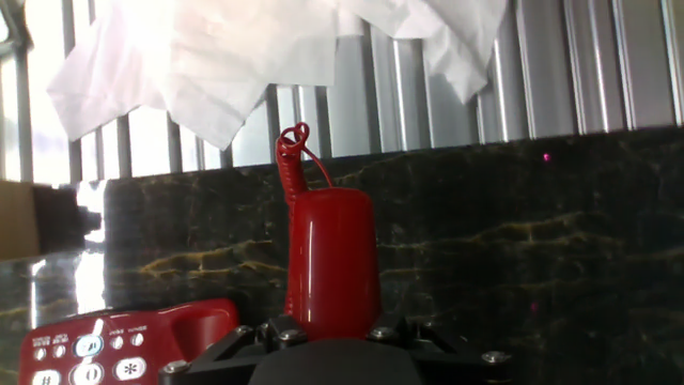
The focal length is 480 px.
Comparing the spot at pixel column 55, row 75 with the telephone near column 129, row 342, the object at greater depth is the spot at pixel column 55, row 75.
The z-distance from the camera to the spot at pixel column 601, row 327 is 37.1 centimeters.
The distance between the lens and the spot at pixel column 619, row 244 is 37.5 centimeters.
The distance from the camera to the spot at pixel column 494, row 174 is 37.9 centimeters.
The spot at pixel column 184, row 233 is at a depth of 37.6 centimeters.
